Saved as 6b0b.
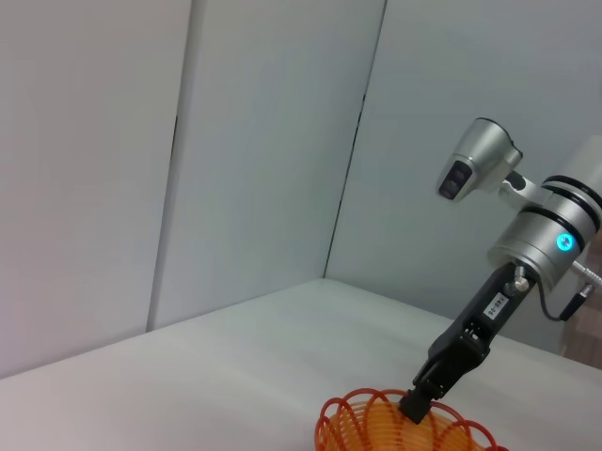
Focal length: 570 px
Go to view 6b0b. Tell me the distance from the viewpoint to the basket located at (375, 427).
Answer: roughly 408 mm
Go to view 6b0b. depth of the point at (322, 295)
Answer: roughly 835 mm
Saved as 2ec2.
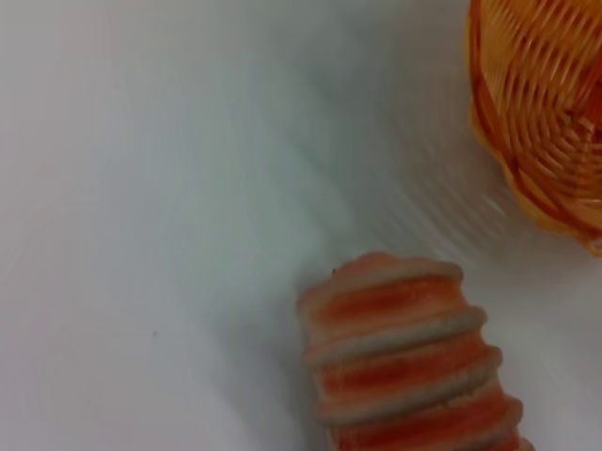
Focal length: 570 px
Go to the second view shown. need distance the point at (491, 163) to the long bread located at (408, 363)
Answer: roughly 101 mm
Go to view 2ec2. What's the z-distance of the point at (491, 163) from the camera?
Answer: roughly 227 mm
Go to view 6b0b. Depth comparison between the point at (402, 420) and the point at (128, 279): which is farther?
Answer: the point at (128, 279)
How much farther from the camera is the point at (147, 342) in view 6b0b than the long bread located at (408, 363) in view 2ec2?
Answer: 403 mm
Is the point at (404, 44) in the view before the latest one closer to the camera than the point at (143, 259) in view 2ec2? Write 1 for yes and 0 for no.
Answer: 0
